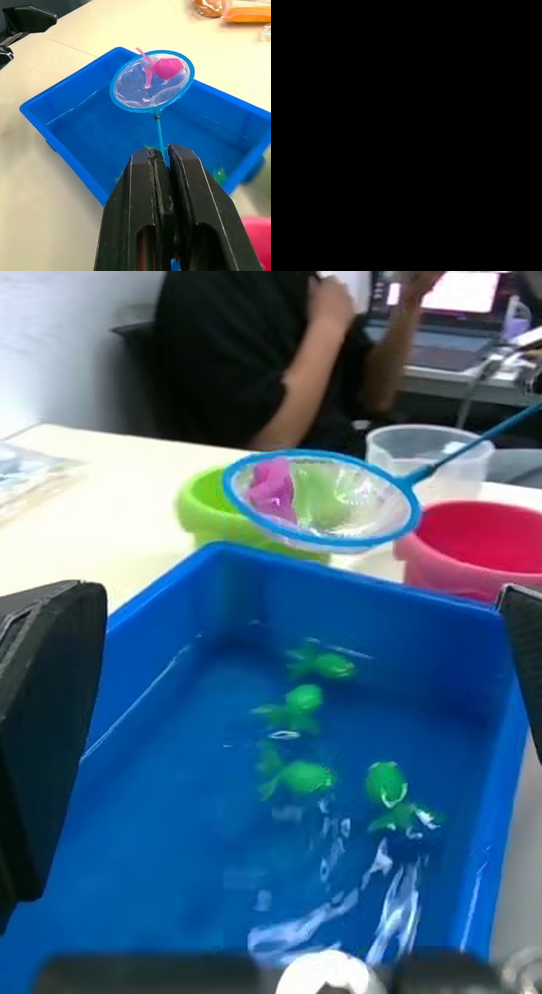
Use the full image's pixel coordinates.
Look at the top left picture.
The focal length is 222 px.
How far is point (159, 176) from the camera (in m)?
0.07
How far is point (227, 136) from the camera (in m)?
0.28
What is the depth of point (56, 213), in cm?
26.5
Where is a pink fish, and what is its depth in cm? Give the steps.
Pixel: (167, 68)
Edges: (143, 67), (178, 60)
Size in the image = sqrt((178 - 143)^2 + (67 - 60)^2) = 36 px
Physical size: about 3.0 cm
Distance = focal length * physical size / size in the image = 222 * 3.0 / 36 = 18.5 cm
